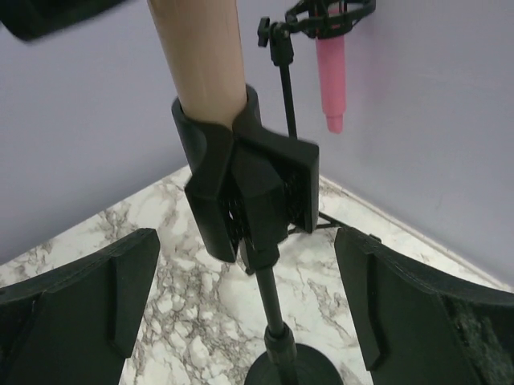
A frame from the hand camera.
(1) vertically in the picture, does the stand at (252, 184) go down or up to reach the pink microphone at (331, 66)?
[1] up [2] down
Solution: [1]
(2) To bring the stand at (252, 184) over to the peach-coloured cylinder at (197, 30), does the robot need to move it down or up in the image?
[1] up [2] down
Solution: [1]
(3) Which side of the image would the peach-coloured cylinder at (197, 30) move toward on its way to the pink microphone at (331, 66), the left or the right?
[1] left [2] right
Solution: [2]
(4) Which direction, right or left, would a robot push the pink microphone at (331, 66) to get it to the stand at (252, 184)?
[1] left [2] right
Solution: [1]
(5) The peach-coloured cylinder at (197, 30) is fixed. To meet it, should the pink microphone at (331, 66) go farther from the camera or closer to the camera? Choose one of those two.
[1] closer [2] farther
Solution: [1]
